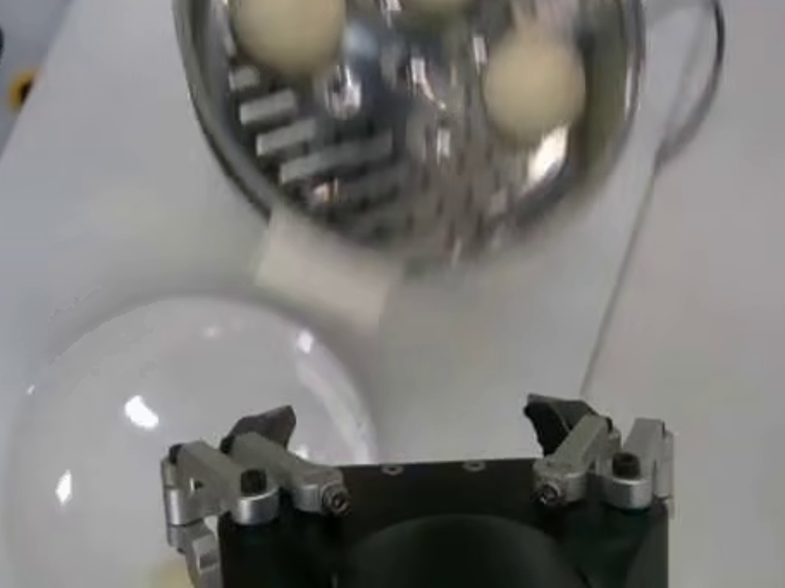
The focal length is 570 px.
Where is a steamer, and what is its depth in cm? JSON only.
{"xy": [405, 104], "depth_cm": 41.4}
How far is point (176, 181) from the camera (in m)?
0.51
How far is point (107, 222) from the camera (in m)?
0.49
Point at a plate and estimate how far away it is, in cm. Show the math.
Position in the image: (198, 420)
Edge pixels: (11, 544), (315, 339)
Size in pixels = sqrt((315 - 11)^2 + (544 - 339)^2) = 367 px
True size: about 30.1 cm
Depth = focal length * true size / size in pixels = 570 * 30.1 / 367 = 46.7 cm
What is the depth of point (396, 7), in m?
0.41
